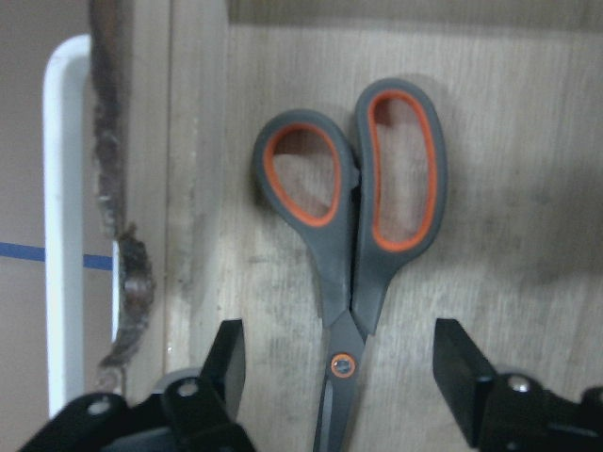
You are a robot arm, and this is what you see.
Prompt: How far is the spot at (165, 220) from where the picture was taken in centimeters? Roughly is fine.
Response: ~15 cm

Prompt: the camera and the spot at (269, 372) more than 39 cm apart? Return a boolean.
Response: false

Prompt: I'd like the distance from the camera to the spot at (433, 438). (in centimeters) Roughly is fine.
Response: ~20 cm

